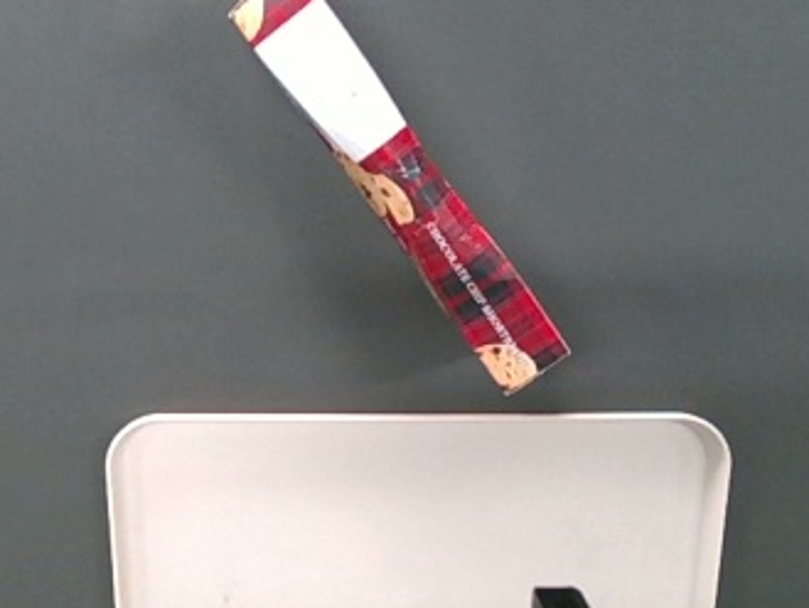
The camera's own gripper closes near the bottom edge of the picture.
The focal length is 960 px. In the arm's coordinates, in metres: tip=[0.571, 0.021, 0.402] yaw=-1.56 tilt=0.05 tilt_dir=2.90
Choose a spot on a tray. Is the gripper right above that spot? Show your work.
Tray: pixel (264, 523)
Where the gripper would land: (299, 236)
Offset right in the image: about -0.024 m
Offset up in the image: about -0.173 m
Image right, in the arm's axes = (cos(yaw), sin(yaw)) = (cos(-1.56), sin(-1.56)) = (0.011, -1.000)
Image up, in the arm's axes = (-sin(yaw), cos(yaw)) = (1.000, 0.011)
Move = offset right * image right + offset up * image up = -0.024 * (0.011, -1.000) + (-0.173) * (1.000, 0.011) = (-0.173, 0.022) m
New position = tip + move = (0.571, 0.021) + (-0.173, 0.022) = (0.398, 0.043) m
Length of the move = sqrt((-0.173)^2 + 0.022^2) = 0.174 m
Lined up (within 0.02 m)? 0.174 >= 0.02, so no
